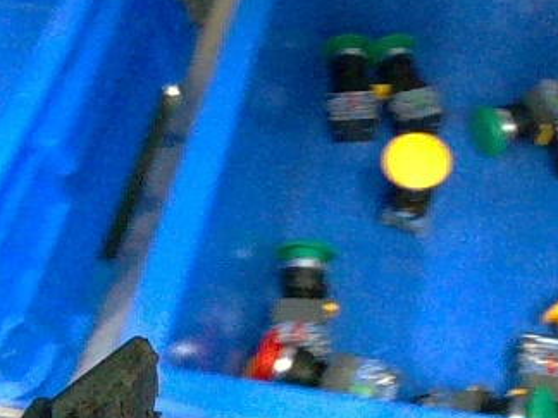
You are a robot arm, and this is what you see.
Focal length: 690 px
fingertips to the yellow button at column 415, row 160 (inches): 13
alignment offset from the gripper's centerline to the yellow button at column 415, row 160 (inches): right by 1; down by 5
